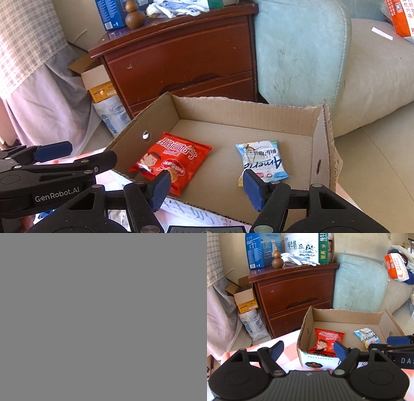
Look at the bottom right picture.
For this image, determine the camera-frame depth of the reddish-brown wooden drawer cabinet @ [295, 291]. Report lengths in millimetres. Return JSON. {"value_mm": 508}
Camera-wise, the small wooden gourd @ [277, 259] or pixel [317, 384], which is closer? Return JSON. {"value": "pixel [317, 384]"}
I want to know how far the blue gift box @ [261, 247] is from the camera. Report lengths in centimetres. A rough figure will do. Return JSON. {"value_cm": 42}
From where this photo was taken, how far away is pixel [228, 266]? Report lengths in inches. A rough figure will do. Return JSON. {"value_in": 21}
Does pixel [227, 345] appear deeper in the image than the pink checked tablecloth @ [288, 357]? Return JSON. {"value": true}
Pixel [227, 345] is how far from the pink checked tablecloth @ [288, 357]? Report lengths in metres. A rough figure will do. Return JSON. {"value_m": 0.47}
